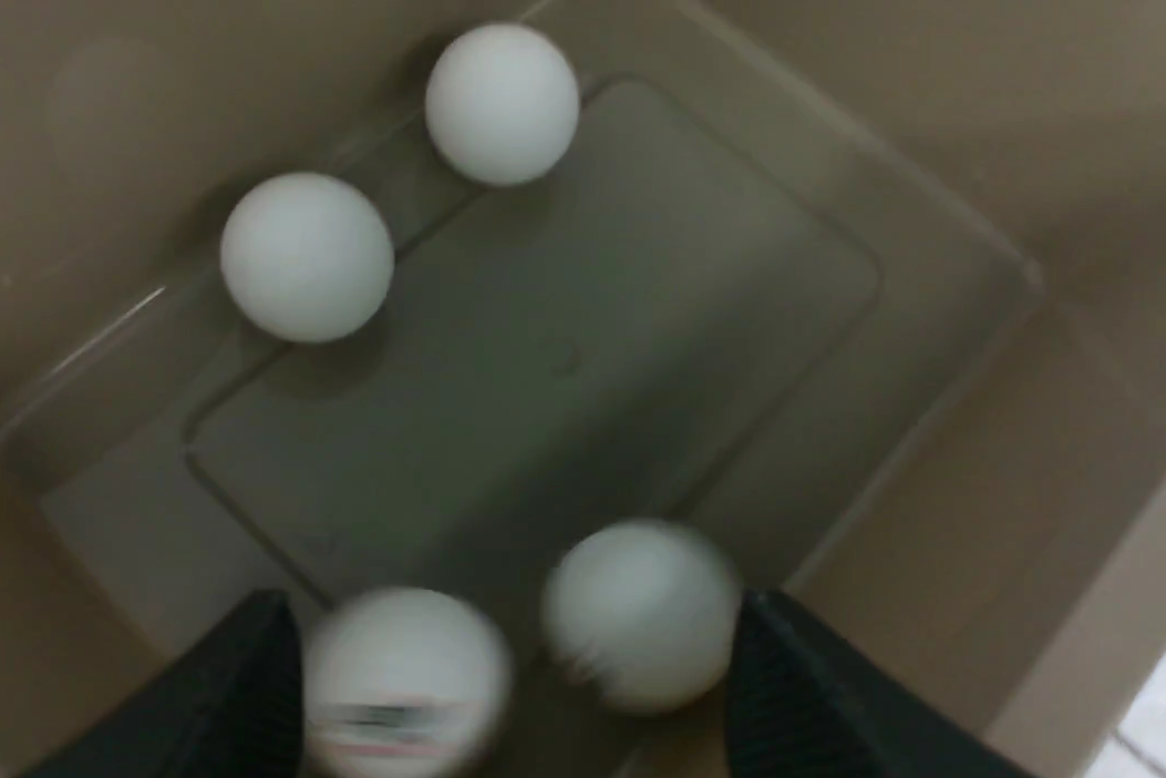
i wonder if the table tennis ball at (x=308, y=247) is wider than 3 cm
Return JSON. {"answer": true}
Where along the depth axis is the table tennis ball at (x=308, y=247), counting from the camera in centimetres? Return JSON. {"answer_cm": 22.9}
